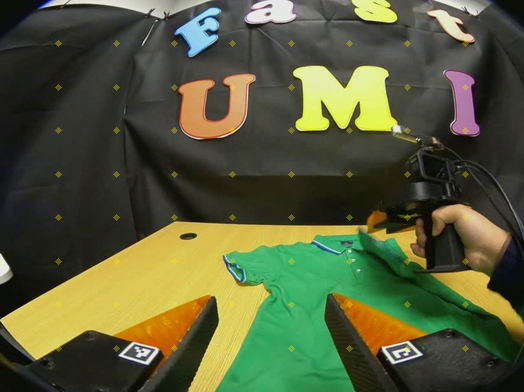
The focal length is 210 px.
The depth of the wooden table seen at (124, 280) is 344 mm.
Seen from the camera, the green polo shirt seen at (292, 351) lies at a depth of 185 mm.
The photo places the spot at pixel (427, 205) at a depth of 196 mm.
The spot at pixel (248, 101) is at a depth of 634 mm.
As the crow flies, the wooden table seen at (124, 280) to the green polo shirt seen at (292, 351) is 371 mm.
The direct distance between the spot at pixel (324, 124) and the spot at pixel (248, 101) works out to 266 mm.
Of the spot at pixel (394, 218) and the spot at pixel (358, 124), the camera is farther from the spot at pixel (358, 124).
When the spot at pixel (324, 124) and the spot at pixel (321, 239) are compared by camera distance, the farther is the spot at pixel (324, 124).
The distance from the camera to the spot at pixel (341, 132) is 587 mm.
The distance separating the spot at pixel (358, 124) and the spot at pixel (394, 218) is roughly 442 mm.
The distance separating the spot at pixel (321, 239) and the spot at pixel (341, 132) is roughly 379 mm.
